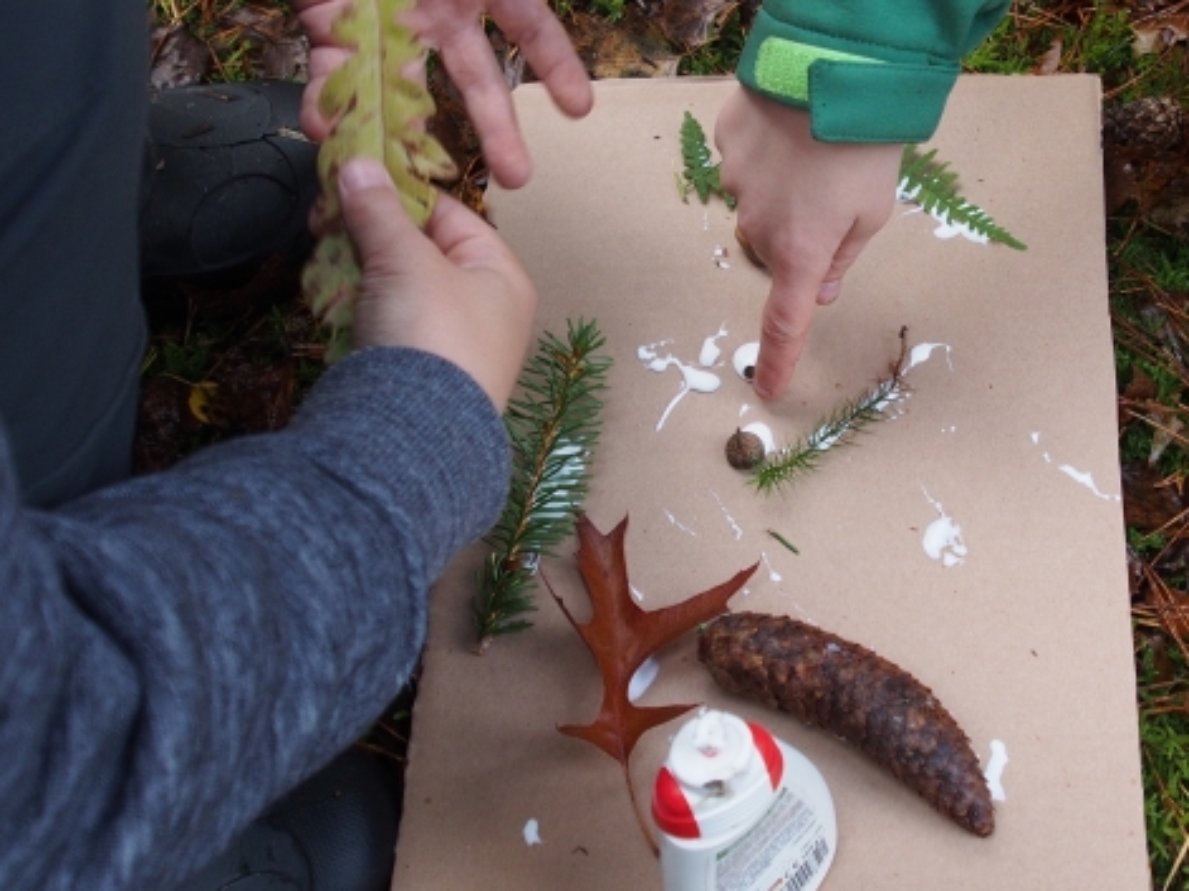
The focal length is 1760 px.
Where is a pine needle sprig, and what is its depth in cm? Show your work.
Position in the image: (541, 470)
Edges: (480, 652), (584, 321)
Size in pixels = √((584 - 480)² + (652 - 321)²) = 347 px
Physical size ≈ 13.6 cm
Distance = focal length · physical size / size in pixels = 1760 · 13.6 / 347 = 69.0 cm
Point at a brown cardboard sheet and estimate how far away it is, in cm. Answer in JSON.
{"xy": [849, 569], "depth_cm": 70.9}
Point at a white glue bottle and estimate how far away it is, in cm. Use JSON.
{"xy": [738, 831], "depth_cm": 57.9}
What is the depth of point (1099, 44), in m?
0.858
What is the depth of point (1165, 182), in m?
0.820
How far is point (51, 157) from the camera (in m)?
0.519
